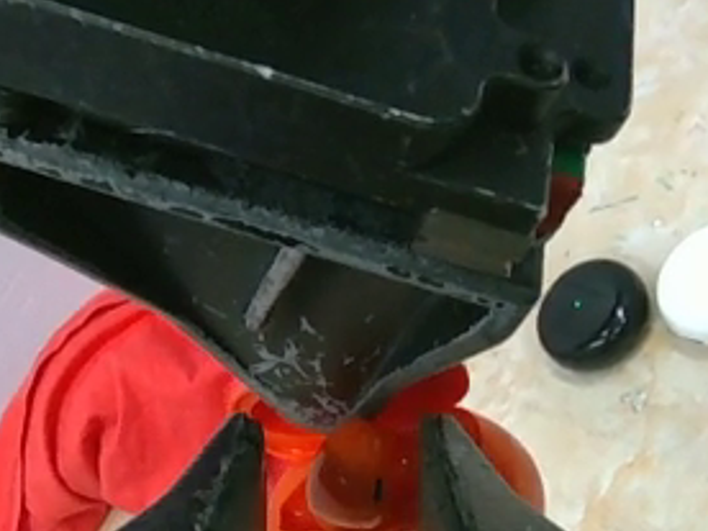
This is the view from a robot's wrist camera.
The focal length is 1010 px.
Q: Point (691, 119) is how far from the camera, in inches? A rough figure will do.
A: about 18 in
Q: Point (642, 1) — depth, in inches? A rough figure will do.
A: about 20 in
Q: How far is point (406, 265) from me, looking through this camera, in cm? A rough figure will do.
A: about 10 cm
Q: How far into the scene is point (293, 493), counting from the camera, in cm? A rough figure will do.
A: about 15 cm
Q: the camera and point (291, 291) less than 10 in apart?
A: yes
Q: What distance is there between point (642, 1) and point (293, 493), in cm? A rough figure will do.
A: about 43 cm
